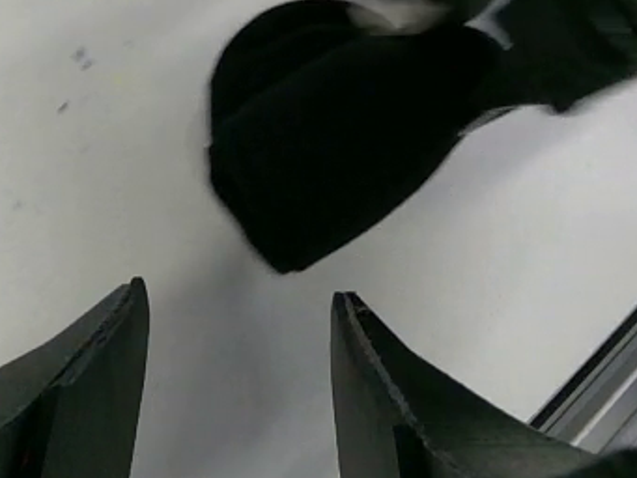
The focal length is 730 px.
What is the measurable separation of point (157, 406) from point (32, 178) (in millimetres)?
73

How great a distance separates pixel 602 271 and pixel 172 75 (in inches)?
6.85

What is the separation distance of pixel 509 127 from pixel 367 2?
0.07 m

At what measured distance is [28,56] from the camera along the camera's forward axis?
20.1cm

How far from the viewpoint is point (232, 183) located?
0.20 m

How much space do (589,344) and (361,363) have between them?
19.4cm

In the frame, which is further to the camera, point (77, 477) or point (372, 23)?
point (372, 23)

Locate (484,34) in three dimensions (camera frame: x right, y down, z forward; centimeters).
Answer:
(4.9, -6.1, 22.0)

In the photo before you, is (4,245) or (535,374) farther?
(535,374)

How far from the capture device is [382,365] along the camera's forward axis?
0.10 m

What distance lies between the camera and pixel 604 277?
0.28 metres

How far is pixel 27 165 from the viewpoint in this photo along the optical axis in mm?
197

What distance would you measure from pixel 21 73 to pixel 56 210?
0.131 feet

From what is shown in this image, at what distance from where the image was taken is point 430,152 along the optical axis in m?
0.21

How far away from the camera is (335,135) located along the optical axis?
0.20m

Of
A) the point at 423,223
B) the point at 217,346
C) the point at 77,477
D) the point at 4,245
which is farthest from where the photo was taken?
the point at 423,223

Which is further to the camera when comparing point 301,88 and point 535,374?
point 535,374

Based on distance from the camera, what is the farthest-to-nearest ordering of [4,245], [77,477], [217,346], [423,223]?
[423,223]
[217,346]
[4,245]
[77,477]

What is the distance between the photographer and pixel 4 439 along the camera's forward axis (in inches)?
2.81

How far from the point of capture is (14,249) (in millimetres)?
193

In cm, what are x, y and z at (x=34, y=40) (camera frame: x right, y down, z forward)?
(-8.1, -5.7, 20.2)

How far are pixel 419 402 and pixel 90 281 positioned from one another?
0.440ft

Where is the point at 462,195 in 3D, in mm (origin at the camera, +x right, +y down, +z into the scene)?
(50, -15, 258)
